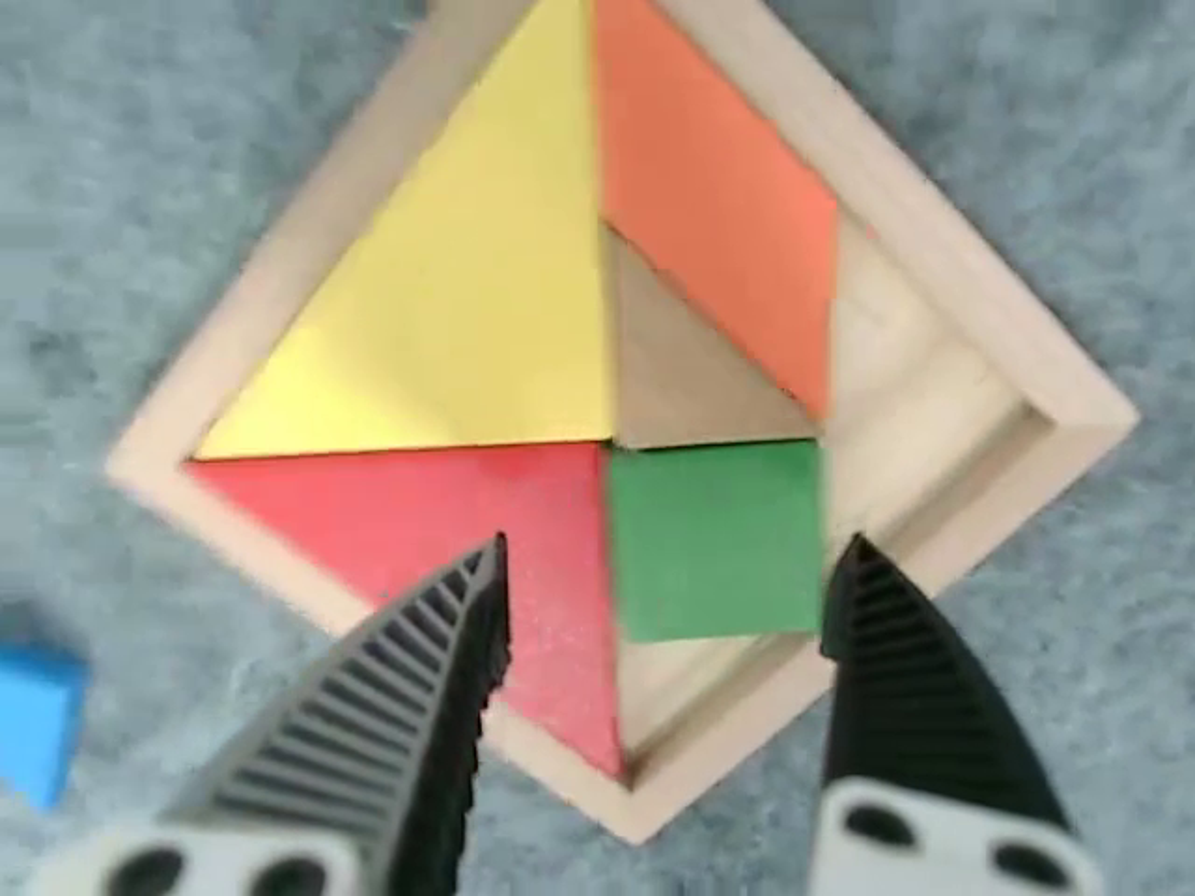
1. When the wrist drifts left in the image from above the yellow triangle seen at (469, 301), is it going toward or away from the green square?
away from
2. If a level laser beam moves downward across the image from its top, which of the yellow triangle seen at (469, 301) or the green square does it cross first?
the yellow triangle
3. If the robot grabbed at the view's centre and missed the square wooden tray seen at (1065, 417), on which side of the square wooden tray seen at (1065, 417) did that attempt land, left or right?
left
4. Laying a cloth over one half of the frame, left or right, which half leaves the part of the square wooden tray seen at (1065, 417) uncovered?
left
